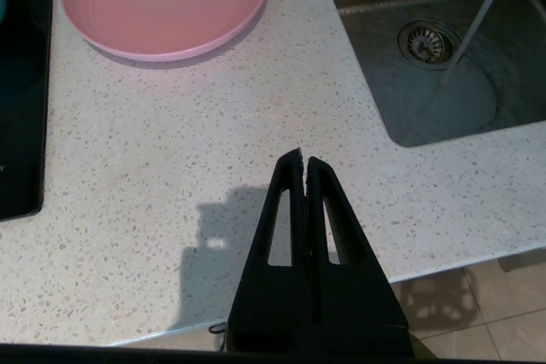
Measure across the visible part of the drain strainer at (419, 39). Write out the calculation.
True size ≈ 10.4 cm
Opposite edges: (402, 29), (450, 57)
Apparent size = √((450 − 402)² + (57 − 29)²) = 56 px
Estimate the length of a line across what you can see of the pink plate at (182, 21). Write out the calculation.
True size ≈ 15.9 cm
Opposite edges: (71, 21), (248, 21)
Apparent size = 248 − 71 = 177 px
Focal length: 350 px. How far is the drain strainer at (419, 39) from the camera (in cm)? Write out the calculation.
Distance = focal length × true size ÷ apparent size = 350 × 10.4 ÷ 56 = 65.0 cm
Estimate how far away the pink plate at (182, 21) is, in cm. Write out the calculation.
Distance = focal length × true size ÷ apparent size = 350 × 15.9 ÷ 177 = 31.4 cm
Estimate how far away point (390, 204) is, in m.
0.273
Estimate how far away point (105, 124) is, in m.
0.296
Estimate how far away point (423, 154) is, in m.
0.290
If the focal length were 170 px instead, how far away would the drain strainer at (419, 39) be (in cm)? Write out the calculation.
Distance = focal length × true size ÷ apparent size = 170 × 10.4 ÷ 56 = 31.6 cm
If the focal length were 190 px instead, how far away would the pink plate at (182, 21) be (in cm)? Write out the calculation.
Distance = focal length × true size ÷ apparent size = 190 × 15.9 ÷ 177 = 17.1 cm
